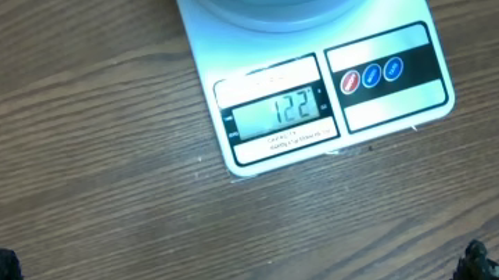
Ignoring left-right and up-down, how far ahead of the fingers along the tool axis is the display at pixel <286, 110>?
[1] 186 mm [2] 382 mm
1
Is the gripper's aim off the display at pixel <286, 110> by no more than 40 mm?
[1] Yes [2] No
2
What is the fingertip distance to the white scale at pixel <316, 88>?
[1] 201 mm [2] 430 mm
1
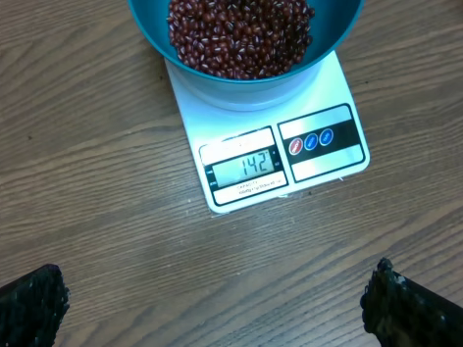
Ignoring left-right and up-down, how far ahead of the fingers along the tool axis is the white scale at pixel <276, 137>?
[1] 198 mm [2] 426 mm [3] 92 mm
1
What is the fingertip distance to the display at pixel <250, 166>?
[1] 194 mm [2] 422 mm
1
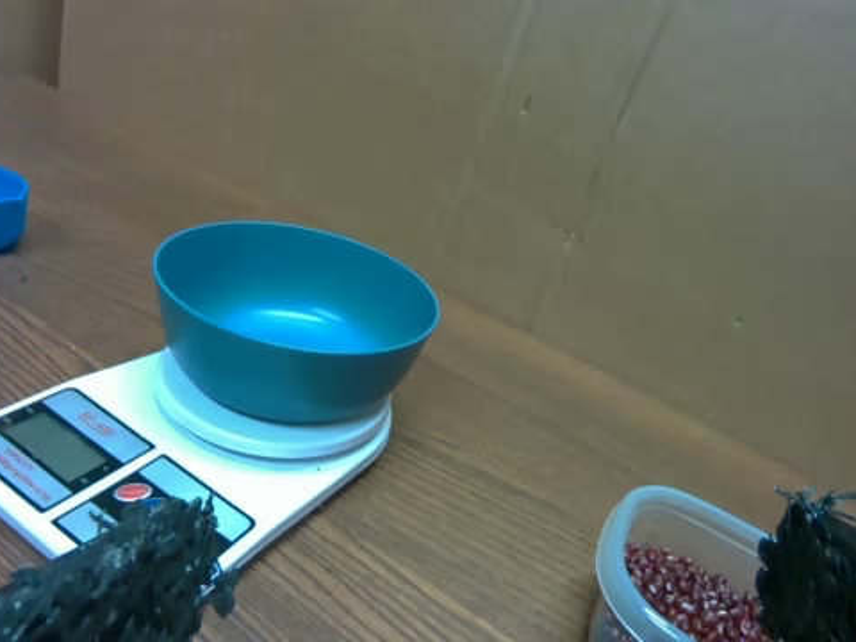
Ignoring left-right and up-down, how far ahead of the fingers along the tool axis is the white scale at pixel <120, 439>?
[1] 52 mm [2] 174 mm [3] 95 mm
2
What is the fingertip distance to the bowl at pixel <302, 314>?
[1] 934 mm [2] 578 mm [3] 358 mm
3
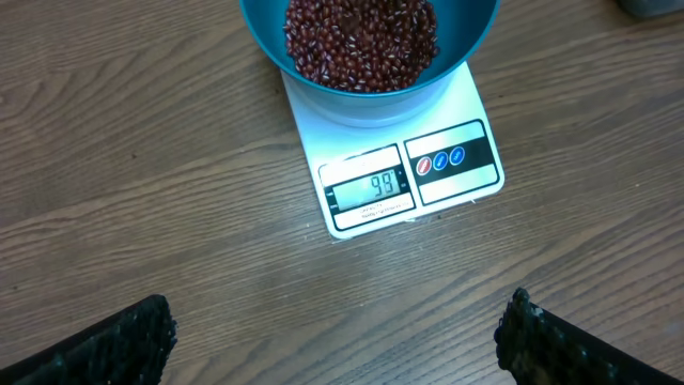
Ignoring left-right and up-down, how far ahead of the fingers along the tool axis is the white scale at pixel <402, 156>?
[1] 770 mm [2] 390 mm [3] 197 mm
3
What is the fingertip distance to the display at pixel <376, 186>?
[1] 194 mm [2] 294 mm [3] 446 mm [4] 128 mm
1
